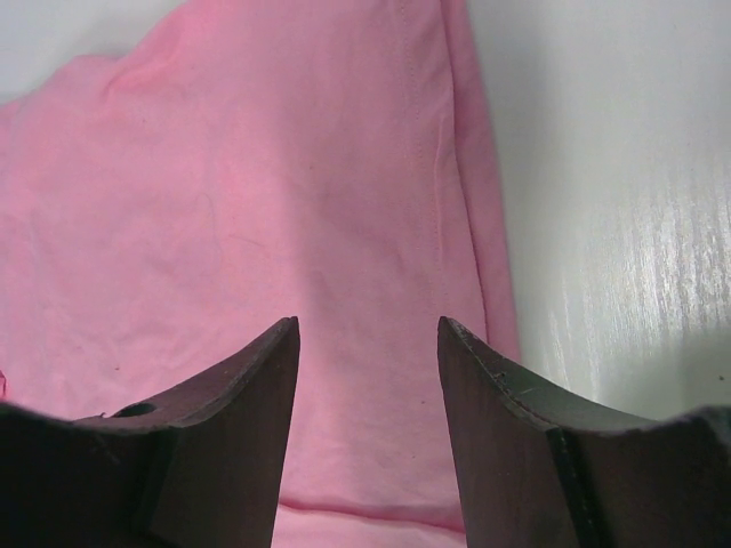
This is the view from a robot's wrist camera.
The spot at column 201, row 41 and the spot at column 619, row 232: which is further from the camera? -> the spot at column 201, row 41
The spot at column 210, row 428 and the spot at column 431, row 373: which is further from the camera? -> the spot at column 431, row 373
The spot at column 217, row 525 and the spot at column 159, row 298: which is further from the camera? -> the spot at column 159, row 298
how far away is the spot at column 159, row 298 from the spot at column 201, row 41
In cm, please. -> 14.6 centimetres
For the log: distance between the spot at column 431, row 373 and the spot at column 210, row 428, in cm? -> 14.7 centimetres
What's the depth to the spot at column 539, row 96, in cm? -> 16.9 centimetres
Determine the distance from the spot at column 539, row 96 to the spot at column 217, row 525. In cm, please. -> 16.8 centimetres
